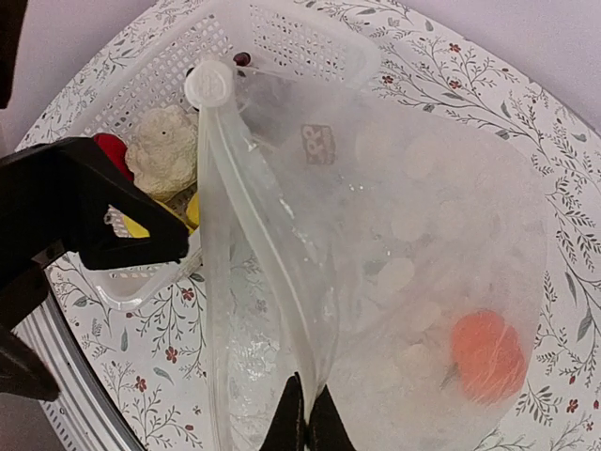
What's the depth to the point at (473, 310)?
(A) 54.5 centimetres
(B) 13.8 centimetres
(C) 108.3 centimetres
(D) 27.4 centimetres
D
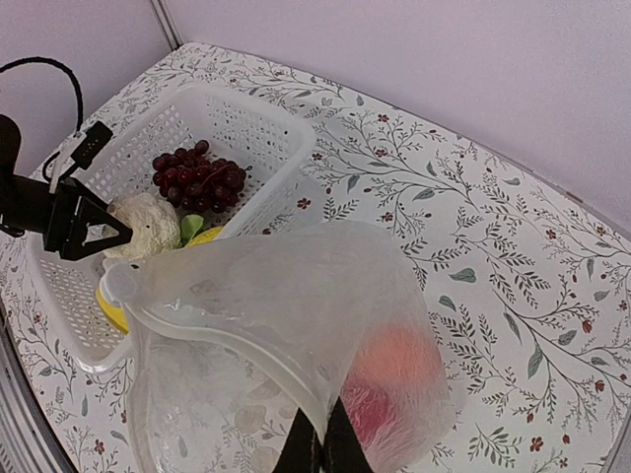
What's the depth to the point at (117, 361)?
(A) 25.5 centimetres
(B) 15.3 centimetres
A
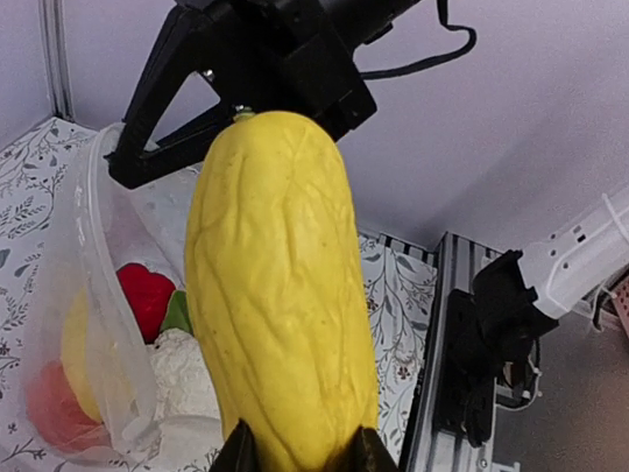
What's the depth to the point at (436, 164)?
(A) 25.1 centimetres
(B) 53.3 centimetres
B
